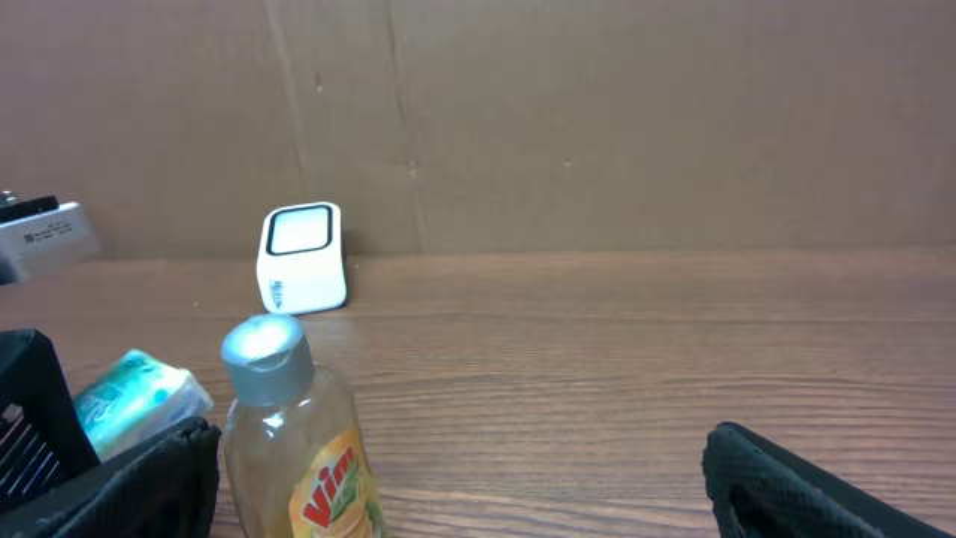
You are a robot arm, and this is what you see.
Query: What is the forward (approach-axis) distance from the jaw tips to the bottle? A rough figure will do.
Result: 3 inches ahead.
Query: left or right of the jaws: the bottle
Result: The bottle? left.
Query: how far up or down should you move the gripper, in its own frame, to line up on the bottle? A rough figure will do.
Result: 3 inches down in the tool frame.
